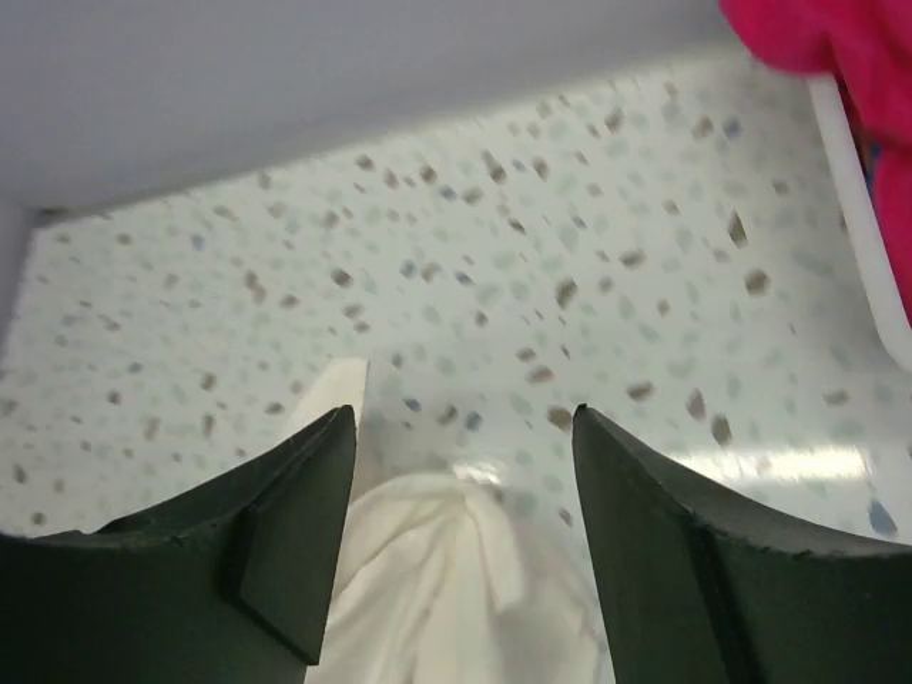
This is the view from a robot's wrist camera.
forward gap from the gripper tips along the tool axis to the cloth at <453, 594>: 5 cm
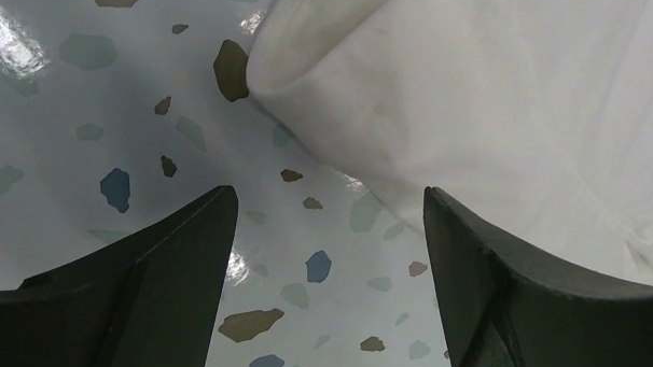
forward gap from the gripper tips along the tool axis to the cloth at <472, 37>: 6 cm
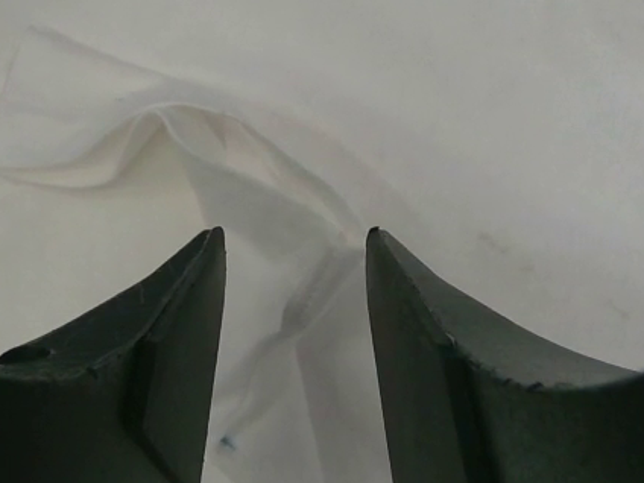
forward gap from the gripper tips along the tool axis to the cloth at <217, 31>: 12 cm
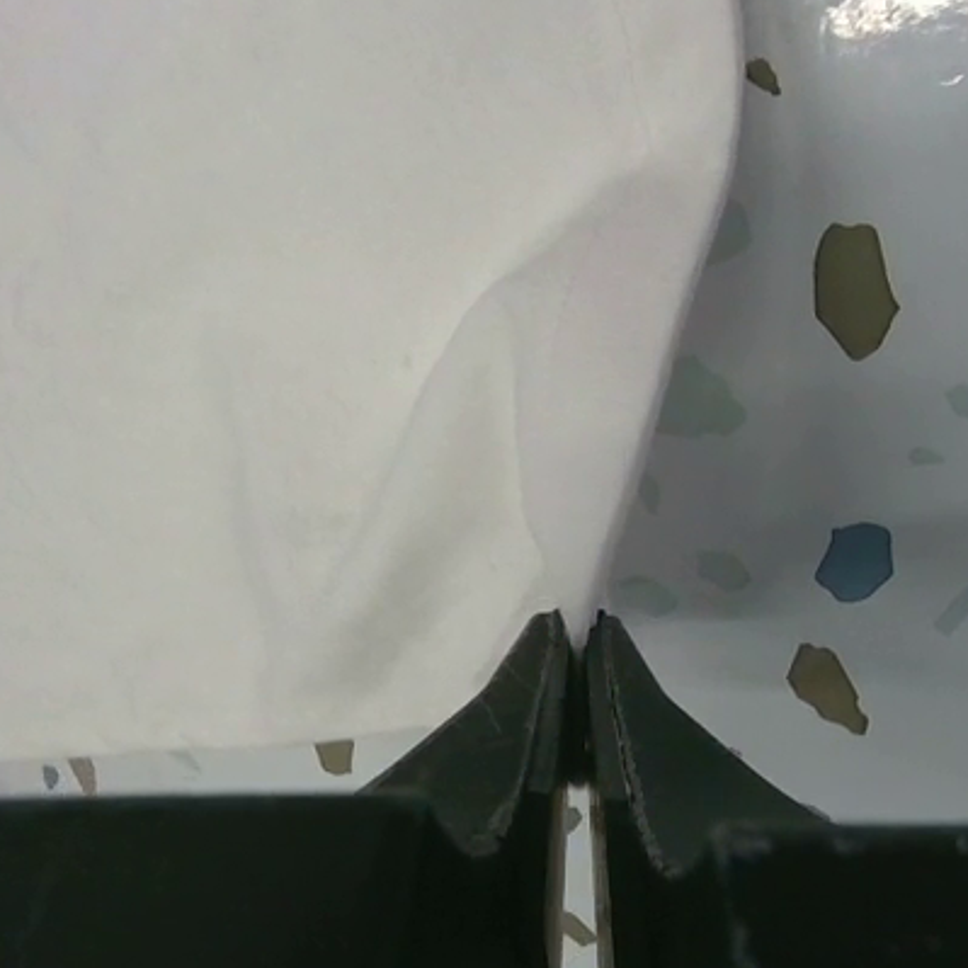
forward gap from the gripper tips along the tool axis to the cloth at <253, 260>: 8 cm
